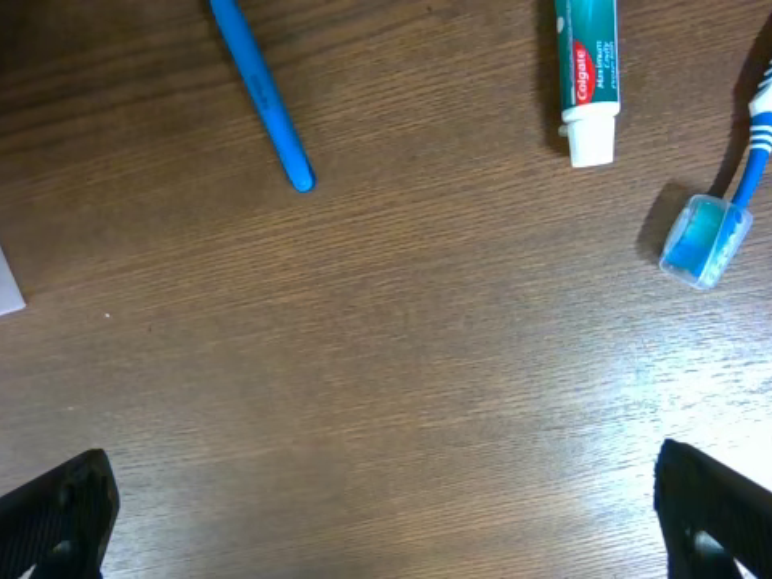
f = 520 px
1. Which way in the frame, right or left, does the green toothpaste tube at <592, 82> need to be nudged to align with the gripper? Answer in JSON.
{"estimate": "left"}
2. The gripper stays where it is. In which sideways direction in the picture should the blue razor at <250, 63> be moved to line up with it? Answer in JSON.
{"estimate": "right"}
